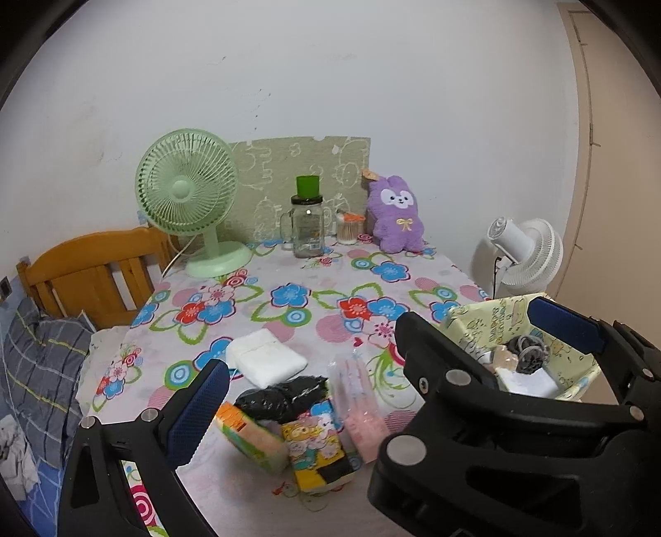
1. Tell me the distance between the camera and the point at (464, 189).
72 cm.
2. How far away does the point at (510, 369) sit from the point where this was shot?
27 cm.
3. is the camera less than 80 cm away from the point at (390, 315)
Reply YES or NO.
YES.
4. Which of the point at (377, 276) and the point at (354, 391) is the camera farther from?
The point at (377, 276).
